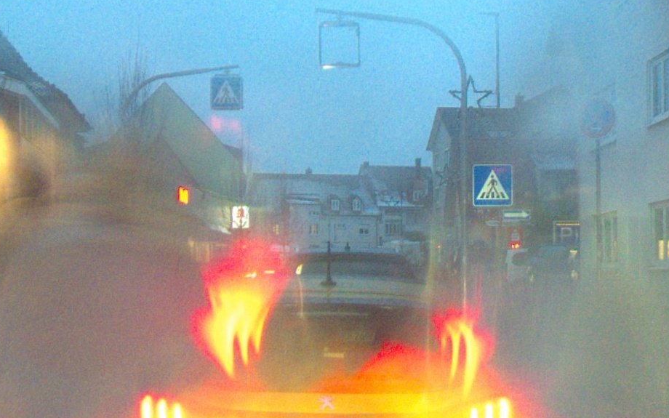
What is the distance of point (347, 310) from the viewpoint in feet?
15.4

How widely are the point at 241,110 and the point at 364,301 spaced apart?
79.9 feet

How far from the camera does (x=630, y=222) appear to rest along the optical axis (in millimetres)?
25326

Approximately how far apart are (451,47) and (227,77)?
26.2ft

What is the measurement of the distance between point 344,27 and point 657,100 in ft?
21.7

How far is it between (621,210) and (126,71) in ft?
39.9

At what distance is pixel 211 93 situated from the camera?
28556 mm

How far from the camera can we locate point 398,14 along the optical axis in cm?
2235

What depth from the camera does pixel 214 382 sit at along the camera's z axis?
4362mm

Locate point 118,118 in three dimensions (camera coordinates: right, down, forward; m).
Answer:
(-5.25, -2.08, 28.79)

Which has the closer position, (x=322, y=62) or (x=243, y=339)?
(x=243, y=339)

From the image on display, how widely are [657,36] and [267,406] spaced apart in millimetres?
20625

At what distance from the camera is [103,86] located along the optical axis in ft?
94.1

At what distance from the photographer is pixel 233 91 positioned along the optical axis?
28.6m

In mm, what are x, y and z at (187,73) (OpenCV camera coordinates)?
(-3584, -3173, 28997)

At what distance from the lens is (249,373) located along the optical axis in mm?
4348

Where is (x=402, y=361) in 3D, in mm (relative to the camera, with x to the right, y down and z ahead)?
(253, 544, 4362)

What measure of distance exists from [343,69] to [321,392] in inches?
725

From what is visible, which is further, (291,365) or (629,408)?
(629,408)

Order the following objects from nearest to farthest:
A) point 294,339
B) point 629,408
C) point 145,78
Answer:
point 294,339, point 629,408, point 145,78

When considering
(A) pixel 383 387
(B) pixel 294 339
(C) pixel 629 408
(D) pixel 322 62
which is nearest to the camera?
(A) pixel 383 387

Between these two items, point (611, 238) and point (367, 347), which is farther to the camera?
point (611, 238)

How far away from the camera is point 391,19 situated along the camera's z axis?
22420 millimetres
